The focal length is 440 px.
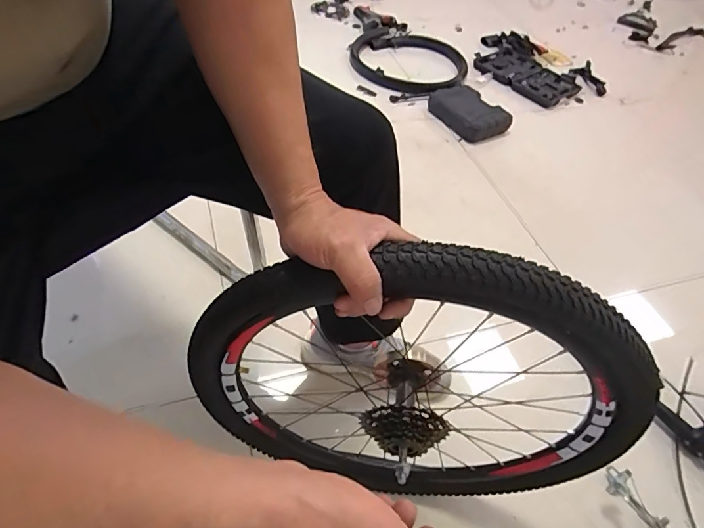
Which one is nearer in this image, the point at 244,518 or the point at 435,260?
the point at 244,518

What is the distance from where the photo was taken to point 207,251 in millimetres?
981

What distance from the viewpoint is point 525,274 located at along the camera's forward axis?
0.366m

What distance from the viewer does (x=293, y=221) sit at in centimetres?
37.9

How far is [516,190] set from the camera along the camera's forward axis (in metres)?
1.670

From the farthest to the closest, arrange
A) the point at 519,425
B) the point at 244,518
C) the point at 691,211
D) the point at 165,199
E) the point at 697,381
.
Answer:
the point at 691,211, the point at 697,381, the point at 519,425, the point at 165,199, the point at 244,518

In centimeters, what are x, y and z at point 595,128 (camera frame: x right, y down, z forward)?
(94.8, -52.8, 172.2)

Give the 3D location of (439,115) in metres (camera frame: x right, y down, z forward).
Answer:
(0.297, -0.505, 1.509)

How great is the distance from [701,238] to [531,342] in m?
1.111

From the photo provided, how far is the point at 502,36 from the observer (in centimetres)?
191.6

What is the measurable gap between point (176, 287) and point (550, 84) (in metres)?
1.597

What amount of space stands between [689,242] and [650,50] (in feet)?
3.863

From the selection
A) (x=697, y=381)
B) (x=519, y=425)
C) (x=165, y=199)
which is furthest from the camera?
(x=697, y=381)

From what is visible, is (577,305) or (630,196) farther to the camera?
(630,196)

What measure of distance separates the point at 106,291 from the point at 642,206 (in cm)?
173.3

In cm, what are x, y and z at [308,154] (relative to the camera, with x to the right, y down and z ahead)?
(-3.8, -9.8, 39.5)

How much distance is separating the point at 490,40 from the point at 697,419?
169.1 centimetres

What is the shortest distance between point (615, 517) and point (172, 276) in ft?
3.212

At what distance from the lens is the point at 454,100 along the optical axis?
1.506m

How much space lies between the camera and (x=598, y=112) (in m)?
1.731

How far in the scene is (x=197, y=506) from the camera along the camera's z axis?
21.9 cm

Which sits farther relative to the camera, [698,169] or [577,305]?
[698,169]

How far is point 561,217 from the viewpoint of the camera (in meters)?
1.597
